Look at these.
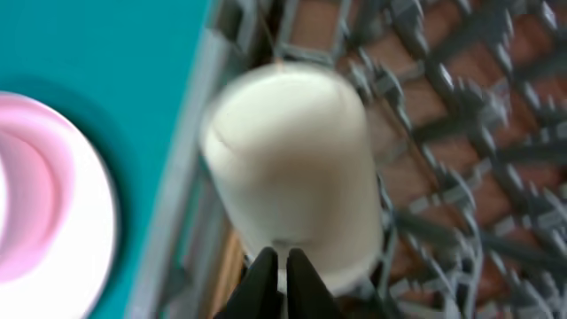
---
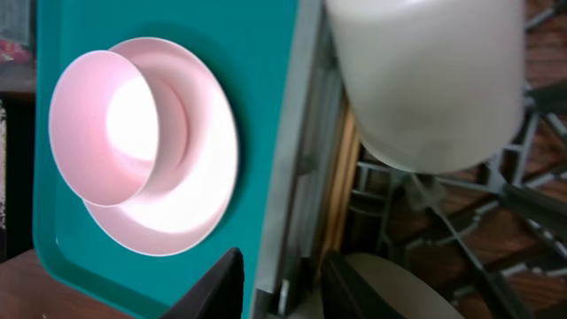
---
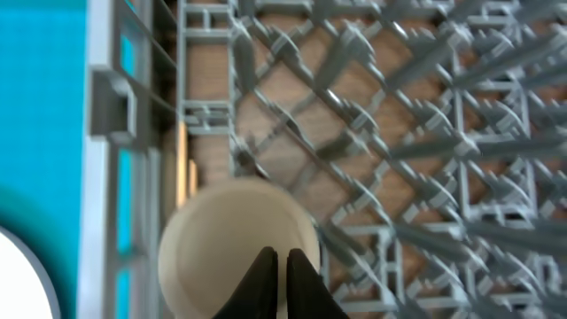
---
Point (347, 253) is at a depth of 20.1 centimeters.
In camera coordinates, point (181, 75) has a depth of 20.7 centimeters.
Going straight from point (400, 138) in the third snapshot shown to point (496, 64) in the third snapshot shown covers 7.7 centimeters.
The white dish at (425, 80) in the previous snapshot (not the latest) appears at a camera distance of 9.9 centimeters.
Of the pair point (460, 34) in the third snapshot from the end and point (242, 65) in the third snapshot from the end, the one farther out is point (460, 34) in the third snapshot from the end.
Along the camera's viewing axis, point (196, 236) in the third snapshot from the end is 13.2 centimeters out.
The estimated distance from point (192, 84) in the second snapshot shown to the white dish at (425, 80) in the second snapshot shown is 18.5 centimeters.
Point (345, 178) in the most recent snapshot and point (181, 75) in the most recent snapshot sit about 14.1 centimeters from each other.
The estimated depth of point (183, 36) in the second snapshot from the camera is 24.7 centimeters.
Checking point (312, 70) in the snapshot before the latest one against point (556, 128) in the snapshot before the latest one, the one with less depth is point (312, 70) in the snapshot before the latest one.
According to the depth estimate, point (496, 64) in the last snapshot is 18.9 centimeters from the camera.
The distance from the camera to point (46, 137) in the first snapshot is 20.2 centimeters.
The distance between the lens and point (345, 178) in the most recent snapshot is 21.4 centimeters.
